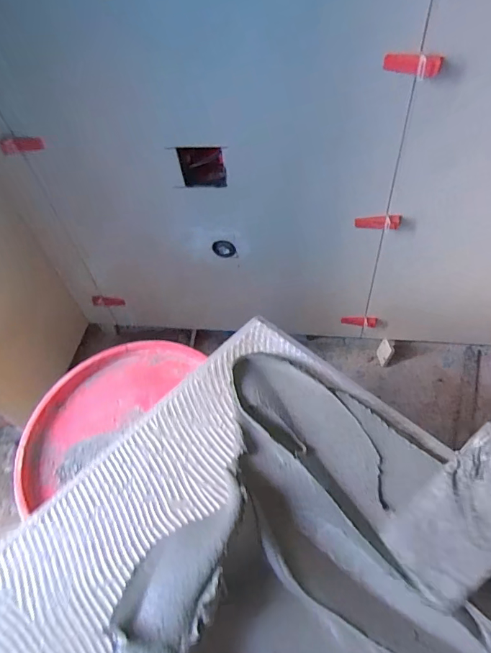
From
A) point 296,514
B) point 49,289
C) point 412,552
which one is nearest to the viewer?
point 412,552

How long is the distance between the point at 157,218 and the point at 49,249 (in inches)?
9.12

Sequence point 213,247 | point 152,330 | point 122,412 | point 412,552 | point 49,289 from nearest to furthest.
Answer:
point 412,552 < point 122,412 < point 213,247 < point 49,289 < point 152,330

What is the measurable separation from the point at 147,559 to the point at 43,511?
0.499ft

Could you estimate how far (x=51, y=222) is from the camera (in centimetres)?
84.5

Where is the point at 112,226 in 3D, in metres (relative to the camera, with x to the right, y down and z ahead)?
(-0.275, -0.209, 0.876)

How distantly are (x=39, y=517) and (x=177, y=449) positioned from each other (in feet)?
0.58

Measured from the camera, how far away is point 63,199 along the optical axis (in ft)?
2.68

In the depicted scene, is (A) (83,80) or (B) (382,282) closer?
(A) (83,80)

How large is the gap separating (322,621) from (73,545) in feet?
0.94

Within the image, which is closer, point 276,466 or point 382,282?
point 276,466

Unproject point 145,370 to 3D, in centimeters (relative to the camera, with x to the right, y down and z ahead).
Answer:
(-15.5, 6.7, 66.7)

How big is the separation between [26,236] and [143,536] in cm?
63.0

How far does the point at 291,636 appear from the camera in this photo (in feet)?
1.44

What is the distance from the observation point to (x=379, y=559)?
455 millimetres

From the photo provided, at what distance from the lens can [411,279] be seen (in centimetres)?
79.9

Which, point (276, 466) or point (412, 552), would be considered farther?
point (276, 466)

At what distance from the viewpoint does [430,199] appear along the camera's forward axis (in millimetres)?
665

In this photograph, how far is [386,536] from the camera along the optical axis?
46.8 cm

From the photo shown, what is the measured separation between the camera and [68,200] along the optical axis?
0.82 meters

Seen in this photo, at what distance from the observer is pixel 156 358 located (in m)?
0.68

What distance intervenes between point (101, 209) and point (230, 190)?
0.29 metres

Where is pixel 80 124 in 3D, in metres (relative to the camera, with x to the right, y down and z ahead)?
(-0.279, -0.343, 0.711)
